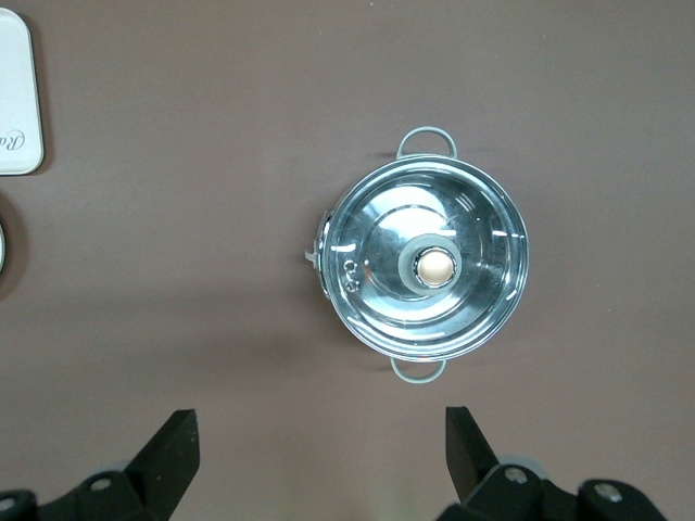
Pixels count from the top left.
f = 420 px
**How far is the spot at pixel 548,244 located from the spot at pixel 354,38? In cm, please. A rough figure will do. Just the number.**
41

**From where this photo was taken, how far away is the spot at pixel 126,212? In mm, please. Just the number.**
606

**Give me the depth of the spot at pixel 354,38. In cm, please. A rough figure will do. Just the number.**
59

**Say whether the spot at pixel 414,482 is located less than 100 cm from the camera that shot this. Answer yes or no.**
yes

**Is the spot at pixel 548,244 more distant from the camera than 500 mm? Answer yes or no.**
yes

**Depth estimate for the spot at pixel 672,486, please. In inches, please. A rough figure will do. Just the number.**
26

